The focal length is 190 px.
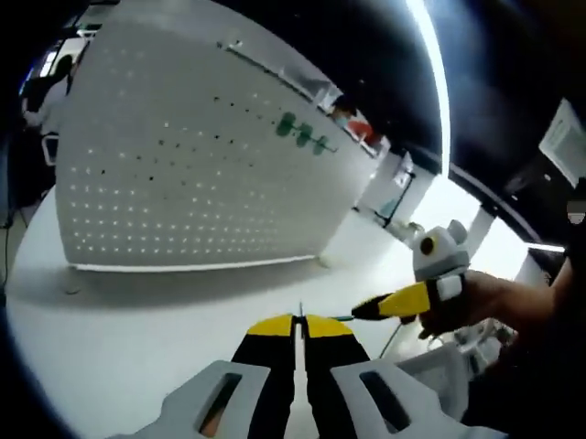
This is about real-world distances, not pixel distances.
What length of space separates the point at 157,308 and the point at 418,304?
1.134 feet

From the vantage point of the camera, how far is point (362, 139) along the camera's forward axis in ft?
11.306

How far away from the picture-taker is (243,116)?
0.805 ft

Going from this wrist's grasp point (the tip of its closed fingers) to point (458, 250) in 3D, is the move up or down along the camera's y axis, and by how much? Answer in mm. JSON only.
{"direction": "up", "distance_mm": 19}

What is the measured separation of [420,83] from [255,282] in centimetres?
326.7

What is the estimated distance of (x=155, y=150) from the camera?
193mm

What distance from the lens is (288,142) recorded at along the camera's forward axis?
324mm

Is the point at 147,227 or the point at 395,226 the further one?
the point at 395,226

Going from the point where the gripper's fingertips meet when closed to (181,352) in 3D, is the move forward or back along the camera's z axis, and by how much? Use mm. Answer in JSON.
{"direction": "forward", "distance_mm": 72}

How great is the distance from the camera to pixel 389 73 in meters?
2.021

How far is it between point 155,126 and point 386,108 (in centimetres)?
411.0

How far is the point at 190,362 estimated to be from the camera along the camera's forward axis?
0.626ft

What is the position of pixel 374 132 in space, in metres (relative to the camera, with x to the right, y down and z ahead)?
(2.000, -2.311, 4.247)

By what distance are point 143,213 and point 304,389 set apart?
1.214 ft

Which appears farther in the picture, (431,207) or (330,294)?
(431,207)

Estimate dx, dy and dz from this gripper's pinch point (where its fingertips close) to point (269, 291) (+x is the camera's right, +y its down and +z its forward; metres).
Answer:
(-0.056, 0.100, 0.289)

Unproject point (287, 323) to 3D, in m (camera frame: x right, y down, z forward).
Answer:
(-0.004, 0.051, 0.090)

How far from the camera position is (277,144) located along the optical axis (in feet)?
1.026

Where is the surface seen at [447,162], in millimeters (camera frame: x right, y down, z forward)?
(3408, -1379, 3238)

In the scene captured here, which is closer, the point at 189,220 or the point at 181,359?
the point at 181,359

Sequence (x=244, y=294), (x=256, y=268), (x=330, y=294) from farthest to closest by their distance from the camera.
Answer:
1. (x=330, y=294)
2. (x=256, y=268)
3. (x=244, y=294)

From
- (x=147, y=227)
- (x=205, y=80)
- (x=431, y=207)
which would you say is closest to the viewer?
(x=205, y=80)

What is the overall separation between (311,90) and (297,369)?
3293 millimetres

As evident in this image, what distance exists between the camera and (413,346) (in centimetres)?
41.7

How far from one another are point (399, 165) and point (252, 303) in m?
2.137

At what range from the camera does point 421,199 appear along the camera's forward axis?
14.696 ft

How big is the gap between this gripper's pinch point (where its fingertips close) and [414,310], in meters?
0.099
